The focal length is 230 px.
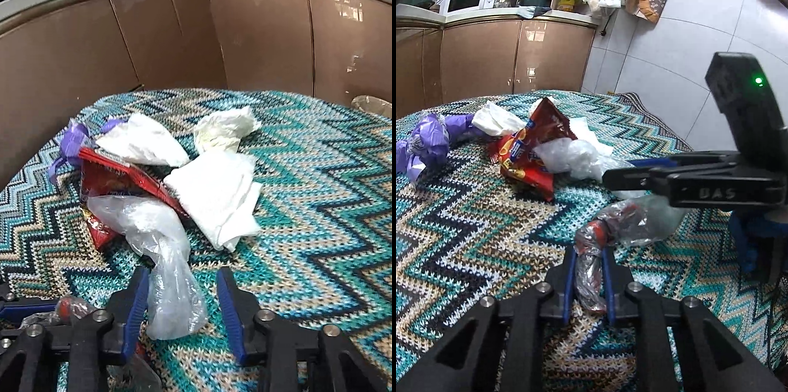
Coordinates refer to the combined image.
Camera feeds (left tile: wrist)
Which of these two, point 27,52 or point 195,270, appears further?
point 27,52

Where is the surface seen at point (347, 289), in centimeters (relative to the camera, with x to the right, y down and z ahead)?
(9.2, 5.3, 10.4)

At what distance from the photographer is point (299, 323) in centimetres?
10.0

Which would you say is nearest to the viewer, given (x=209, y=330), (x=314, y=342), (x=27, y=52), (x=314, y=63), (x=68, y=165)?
(x=314, y=342)

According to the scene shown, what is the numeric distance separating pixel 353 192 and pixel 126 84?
1.963 ft

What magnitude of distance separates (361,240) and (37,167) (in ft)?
1.315

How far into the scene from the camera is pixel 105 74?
1.595 feet

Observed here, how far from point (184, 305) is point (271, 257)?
0.062m

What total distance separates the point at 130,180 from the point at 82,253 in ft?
0.256

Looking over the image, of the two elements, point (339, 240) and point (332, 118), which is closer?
point (339, 240)

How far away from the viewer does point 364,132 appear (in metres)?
0.195

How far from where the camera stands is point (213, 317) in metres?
0.113

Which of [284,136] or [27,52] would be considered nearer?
[284,136]

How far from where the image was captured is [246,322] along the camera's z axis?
2.92 inches

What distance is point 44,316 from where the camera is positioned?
0.113m

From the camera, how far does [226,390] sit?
0.083 m

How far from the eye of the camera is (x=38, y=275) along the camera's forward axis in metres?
0.153

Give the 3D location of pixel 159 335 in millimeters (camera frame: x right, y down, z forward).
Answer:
(-18, 70, 98)

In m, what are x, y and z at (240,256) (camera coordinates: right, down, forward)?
(0.028, 0.037, 0.137)

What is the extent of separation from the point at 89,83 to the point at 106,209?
47.1 centimetres

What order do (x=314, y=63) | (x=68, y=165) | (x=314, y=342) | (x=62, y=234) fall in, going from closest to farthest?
(x=314, y=342), (x=62, y=234), (x=68, y=165), (x=314, y=63)

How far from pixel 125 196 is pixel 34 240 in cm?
13.3

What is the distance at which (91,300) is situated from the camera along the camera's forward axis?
0.131 metres
